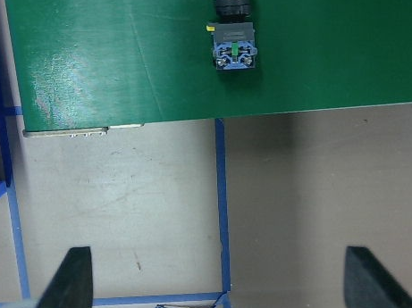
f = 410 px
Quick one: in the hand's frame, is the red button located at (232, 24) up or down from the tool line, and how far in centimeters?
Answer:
up by 10.5
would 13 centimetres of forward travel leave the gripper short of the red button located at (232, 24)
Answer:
Yes
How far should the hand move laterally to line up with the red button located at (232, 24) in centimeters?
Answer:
right by 2.3
